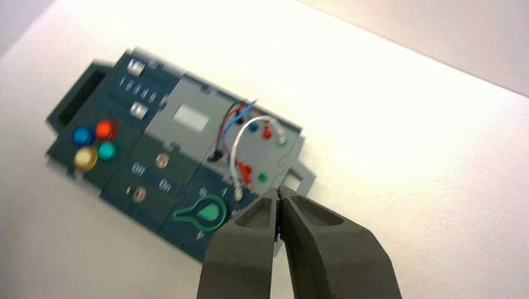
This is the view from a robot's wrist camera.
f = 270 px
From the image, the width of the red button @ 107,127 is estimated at 0.03 meters.
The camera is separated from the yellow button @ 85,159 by 0.37 meters.
